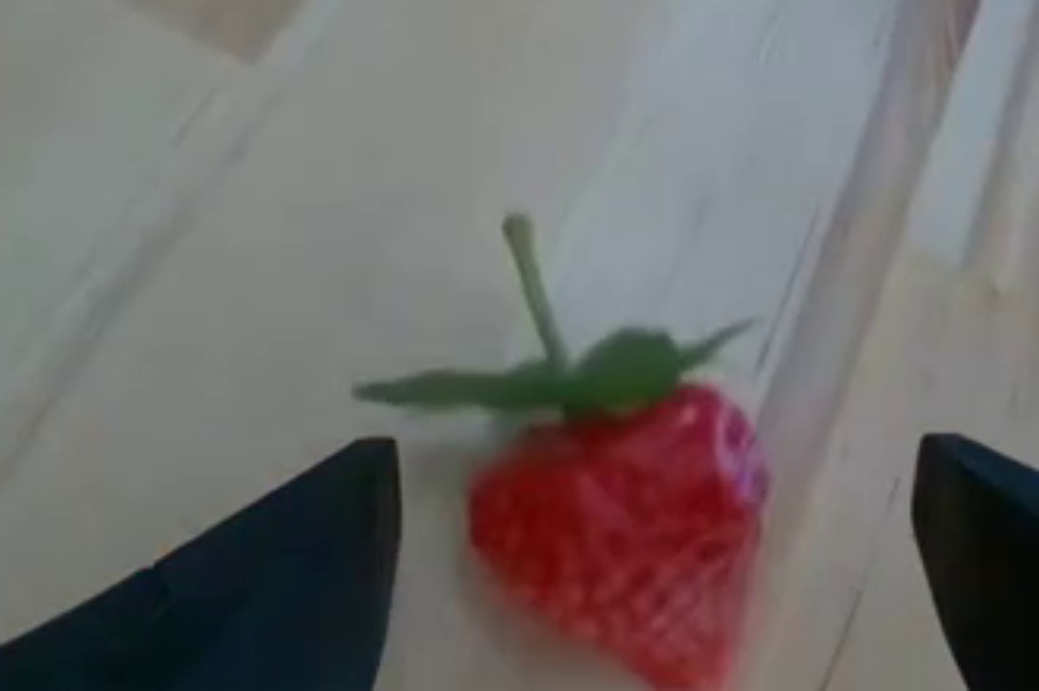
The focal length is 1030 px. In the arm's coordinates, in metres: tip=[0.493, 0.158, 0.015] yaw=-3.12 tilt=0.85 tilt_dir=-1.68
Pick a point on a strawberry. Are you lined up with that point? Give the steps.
Strawberry: at (623, 491)
Going straight down, the gripper lands at: (679, 484)
Error right in the picture ≈ -0.007 m
Error up in the picture ≈ -0.003 m
Picture right, in the arm's axes = (cos(yaw), sin(yaw)) = (cos(-3.12), sin(-3.12)) = (-1.000, -0.022)
Picture up, in the arm's axes = (-sin(yaw), cos(yaw)) = (0.022, -1.000)
Move = error right · picture right + error up · picture up = -0.007 · (-1.000, -0.022) + (-0.003) · (0.022, -1.000) = (0.007, 0.003) m
New position = tip + move = (0.493, 0.158) + (0.007, 0.003) = (0.500, 0.161) m
Length of the move = √(0.007² + 0.003²) = 0.008 m
Lined up (within 0.02 m)? 0.008 < 0.02, so yes
